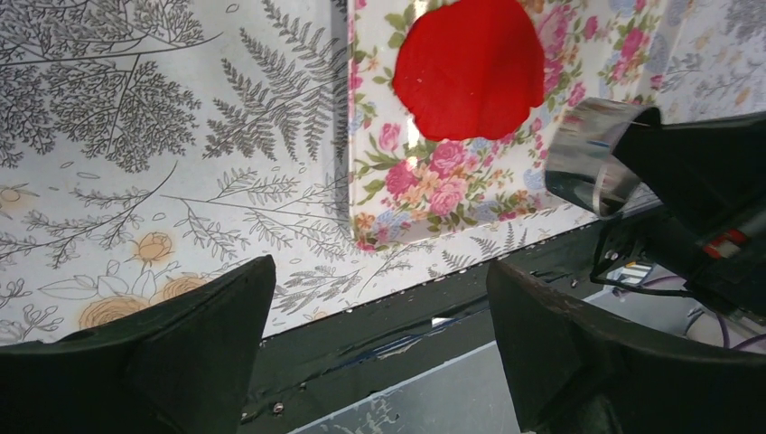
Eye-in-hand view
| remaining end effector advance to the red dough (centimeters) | 15.8 |
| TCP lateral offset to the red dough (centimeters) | right: 5.7 |
